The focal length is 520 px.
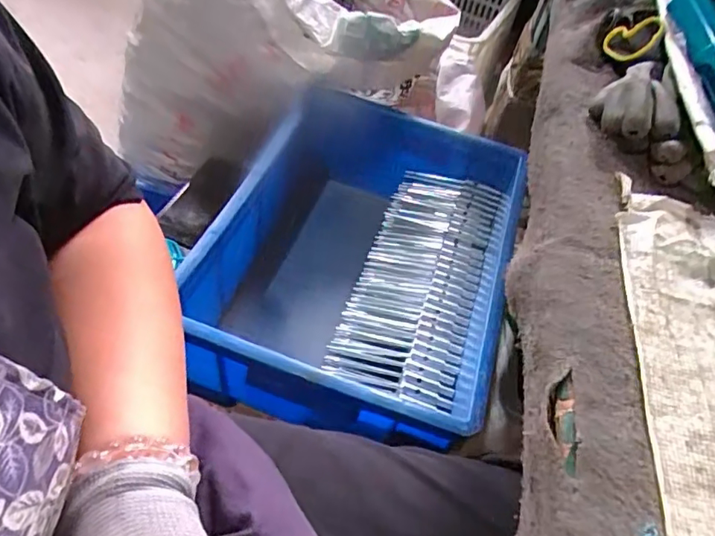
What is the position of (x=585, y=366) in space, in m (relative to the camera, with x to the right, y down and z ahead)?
(0.118, 0.051, 0.271)

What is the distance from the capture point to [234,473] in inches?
12.44

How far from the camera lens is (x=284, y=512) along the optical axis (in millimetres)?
308

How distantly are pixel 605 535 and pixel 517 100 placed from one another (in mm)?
735

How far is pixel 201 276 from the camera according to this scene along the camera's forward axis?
516 mm

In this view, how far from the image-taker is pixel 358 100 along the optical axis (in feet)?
2.35

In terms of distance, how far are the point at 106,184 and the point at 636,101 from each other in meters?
0.37

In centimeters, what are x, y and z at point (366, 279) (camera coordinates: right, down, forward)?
(1.1, 1.4, 62.1)

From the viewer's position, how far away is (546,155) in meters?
0.41

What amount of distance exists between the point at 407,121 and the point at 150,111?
0.42 metres

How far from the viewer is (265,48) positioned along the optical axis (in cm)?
68.5

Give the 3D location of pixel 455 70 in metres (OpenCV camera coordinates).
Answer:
(0.189, -0.381, 1.011)

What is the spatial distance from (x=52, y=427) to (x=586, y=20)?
56.2cm

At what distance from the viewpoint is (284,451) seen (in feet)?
1.18

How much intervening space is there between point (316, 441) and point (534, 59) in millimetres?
671

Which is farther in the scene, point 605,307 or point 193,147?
point 193,147

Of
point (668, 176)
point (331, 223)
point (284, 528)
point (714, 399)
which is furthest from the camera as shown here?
point (331, 223)

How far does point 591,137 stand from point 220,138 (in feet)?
1.86

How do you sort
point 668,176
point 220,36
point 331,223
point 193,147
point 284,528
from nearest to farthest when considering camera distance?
1. point 284,528
2. point 668,176
3. point 220,36
4. point 331,223
5. point 193,147

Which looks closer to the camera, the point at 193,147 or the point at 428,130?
the point at 428,130

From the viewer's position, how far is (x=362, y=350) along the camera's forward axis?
541 millimetres

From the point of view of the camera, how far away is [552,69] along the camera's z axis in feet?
1.61

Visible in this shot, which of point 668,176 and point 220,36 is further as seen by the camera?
point 220,36
